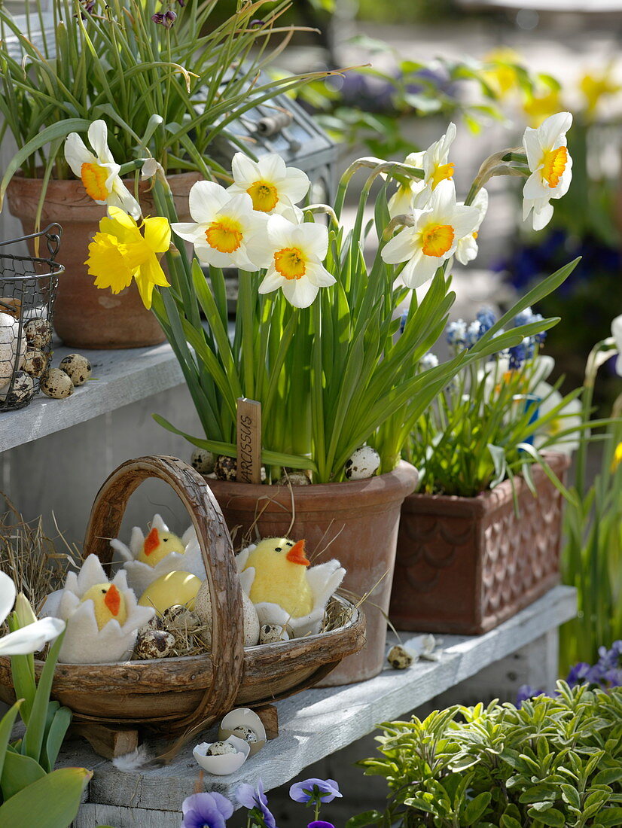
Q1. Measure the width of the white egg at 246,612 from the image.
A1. 0.05 metres

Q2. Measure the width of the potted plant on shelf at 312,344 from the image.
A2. 0.38 metres

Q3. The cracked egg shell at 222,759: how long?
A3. 0.05 metres

